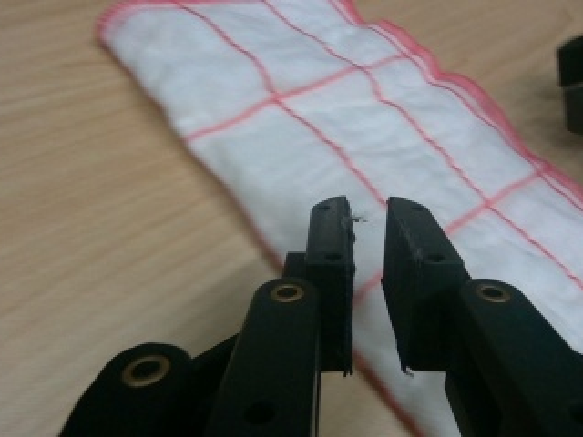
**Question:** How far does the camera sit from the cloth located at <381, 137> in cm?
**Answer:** Around 17 cm.

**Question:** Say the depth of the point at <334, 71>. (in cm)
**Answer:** Around 18 cm.

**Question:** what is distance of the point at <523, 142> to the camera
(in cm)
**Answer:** Around 19 cm.

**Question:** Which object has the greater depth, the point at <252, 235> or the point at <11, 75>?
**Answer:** The point at <11, 75>.

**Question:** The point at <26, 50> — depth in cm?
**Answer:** Around 19 cm.

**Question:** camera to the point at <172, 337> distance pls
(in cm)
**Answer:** Around 12 cm.

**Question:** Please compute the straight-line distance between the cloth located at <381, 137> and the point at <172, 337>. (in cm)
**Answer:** Around 11 cm.

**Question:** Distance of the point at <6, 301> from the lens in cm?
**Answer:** Around 13 cm.

